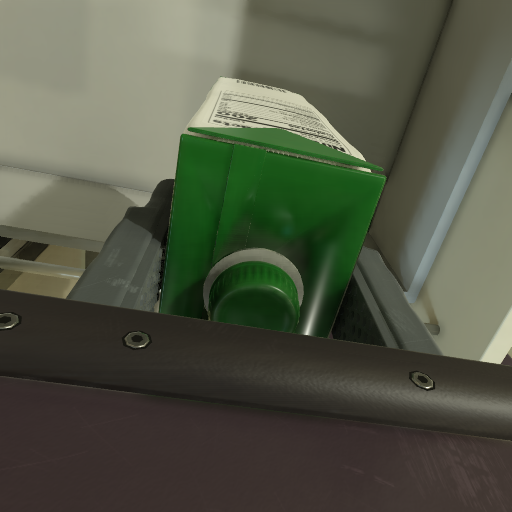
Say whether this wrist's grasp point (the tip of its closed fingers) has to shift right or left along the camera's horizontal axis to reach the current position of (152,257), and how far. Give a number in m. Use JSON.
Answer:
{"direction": "left", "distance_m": 0.026}

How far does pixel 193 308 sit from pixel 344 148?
7.1 centimetres

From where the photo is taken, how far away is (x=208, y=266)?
124 mm

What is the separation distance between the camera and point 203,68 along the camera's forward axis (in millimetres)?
441

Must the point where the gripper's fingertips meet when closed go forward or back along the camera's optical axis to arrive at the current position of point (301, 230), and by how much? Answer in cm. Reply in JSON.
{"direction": "back", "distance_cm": 6.6}

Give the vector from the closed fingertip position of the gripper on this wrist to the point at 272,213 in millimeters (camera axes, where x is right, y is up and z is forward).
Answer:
(7, -4, -68)

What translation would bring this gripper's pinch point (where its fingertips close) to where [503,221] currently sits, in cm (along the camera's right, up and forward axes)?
(18.9, 1.0, 12.5)

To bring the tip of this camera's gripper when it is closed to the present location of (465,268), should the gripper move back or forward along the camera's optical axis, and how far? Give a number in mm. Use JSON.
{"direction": "forward", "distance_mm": 160}

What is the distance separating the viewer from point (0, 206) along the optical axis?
0.395 metres

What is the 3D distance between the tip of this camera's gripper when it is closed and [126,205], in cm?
30.8

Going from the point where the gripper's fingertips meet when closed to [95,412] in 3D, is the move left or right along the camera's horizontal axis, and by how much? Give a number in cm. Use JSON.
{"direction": "left", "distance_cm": 1.8}

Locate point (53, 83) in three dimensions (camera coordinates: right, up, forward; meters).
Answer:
(-0.219, 0.187, 0.444)

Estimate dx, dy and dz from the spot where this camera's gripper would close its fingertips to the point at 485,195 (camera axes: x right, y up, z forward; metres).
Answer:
(0.190, 0.033, 0.150)

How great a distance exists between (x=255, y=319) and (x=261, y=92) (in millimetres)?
149

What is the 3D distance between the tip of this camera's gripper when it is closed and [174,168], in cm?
33.2

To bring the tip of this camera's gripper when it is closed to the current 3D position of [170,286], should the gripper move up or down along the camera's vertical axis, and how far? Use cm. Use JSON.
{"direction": "down", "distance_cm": 2.6}

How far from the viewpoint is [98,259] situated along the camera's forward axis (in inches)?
4.21

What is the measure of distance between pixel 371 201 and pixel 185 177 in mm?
52

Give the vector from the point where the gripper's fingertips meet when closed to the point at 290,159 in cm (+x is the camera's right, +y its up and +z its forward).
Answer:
(1.2, 0.9, -7.5)

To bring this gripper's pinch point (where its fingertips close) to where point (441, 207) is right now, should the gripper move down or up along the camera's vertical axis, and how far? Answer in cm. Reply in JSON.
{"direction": "up", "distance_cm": 2.8}
